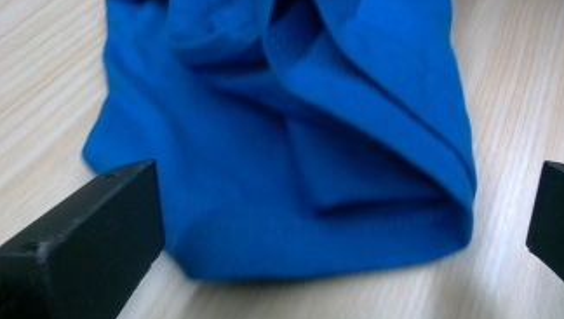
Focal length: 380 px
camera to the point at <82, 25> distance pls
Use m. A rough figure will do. Around 0.17 m.
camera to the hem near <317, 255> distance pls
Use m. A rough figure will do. Around 0.11 m.
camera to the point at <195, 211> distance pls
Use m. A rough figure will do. Around 0.10 m.
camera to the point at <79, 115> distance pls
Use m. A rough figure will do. Around 0.15 m.
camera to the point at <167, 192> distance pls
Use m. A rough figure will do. Around 0.10 m.
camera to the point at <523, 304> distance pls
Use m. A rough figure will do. Around 0.10 m.
